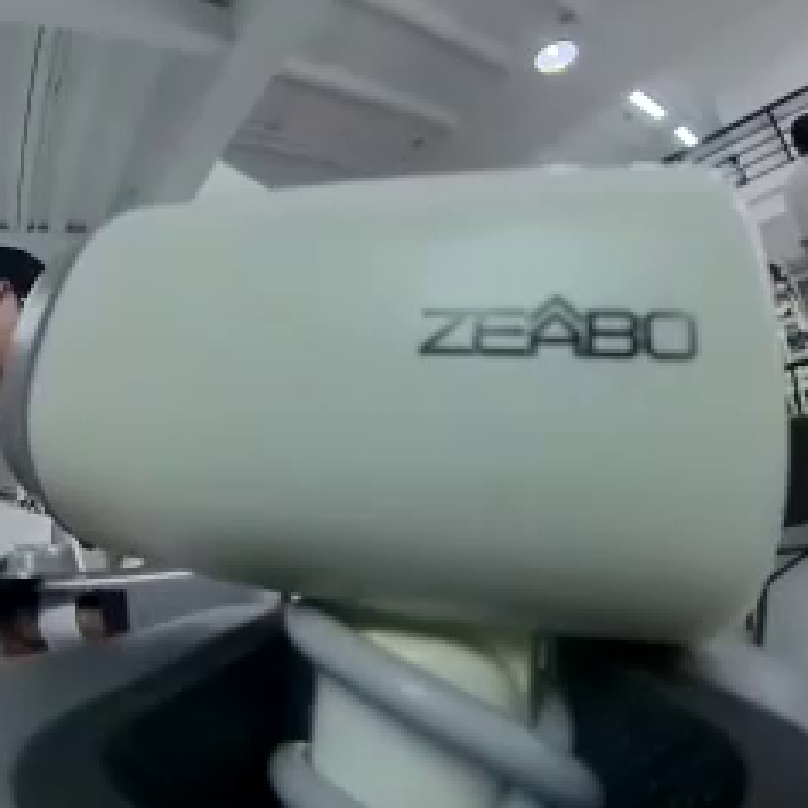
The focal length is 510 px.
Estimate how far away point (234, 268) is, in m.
0.072
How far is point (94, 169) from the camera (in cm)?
235.7
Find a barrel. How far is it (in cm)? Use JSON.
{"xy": [412, 381], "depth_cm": 6.3}
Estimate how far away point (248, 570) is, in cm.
7.5
